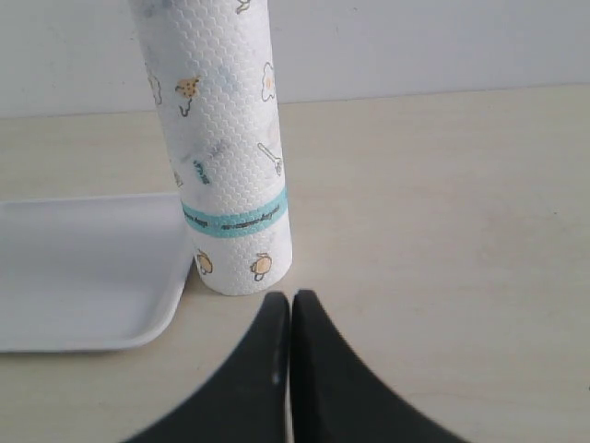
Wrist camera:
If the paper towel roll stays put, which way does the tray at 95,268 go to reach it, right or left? Right
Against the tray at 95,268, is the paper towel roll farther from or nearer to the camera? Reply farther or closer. Closer
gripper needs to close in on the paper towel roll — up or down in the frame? Up
